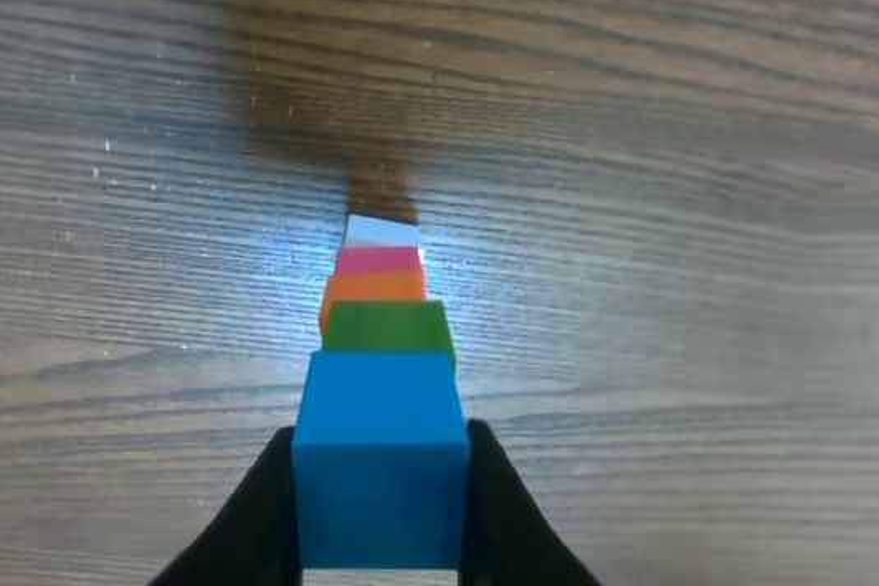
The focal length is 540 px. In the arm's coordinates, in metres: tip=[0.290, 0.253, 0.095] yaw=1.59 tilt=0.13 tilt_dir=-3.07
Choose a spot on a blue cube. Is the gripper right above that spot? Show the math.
Blue cube: at (382, 438)
Going straight down, the gripper lands at: (367, 460)
Gap right in the picture ≈ 0.002 m
Gap up in the picture ≈ 0.016 m
Picture right, in the arm's axes = (cos(yaw), sin(yaw)) = (cos(1.59), sin(1.59)) = (-0.019, 1.000)
Picture up, in the arm's axes = (-sin(yaw), cos(yaw)) = (-1.000, -0.019)
Move = gap right * picture right + gap up * picture up = 0.002 * (-0.019, 1.000) + 0.016 * (-1.000, -0.019) = (-0.016, 0.002) m
Goal = tip + move = (0.290, 0.253) + (-0.016, 0.002) = (0.274, 0.255) m
Length of the move = sqrt((-0.016)^2 + 0.002^2) = 0.016 m
Lined up (within 0.02 m)? 0.016 < 0.02, so yes
